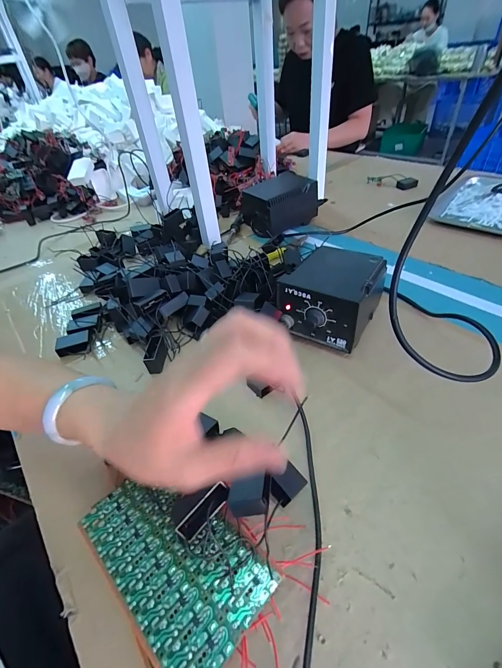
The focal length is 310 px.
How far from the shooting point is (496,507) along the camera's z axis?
273 millimetres

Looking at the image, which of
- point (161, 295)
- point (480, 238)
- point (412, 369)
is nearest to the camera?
point (412, 369)

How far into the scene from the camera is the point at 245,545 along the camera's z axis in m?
0.250

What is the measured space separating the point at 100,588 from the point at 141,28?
2574 millimetres

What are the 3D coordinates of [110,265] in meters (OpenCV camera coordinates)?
(-0.279, -0.136, 0.614)

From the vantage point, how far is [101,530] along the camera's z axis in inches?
10.58

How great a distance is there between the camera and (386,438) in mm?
333

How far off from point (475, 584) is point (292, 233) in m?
0.624

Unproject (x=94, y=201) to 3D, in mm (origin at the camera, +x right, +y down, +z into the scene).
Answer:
(-468, -398, 926)

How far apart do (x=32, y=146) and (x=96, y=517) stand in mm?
1213

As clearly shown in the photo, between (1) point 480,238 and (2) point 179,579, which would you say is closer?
(2) point 179,579

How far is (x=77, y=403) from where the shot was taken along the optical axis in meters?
0.241

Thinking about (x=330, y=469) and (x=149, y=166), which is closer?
(x=330, y=469)

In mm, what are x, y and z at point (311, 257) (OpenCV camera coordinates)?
(91, -115, 464)

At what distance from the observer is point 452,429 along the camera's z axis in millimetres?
327

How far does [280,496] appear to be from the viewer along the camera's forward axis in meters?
0.280

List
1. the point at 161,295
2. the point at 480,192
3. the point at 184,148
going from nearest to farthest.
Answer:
the point at 161,295, the point at 480,192, the point at 184,148

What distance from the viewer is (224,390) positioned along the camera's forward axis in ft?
0.555

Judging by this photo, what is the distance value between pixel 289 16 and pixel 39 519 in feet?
4.995

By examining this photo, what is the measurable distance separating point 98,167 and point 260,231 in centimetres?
58.4

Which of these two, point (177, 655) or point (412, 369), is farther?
point (412, 369)

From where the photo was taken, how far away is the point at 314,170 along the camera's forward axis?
0.730 meters

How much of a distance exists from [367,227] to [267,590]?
656mm
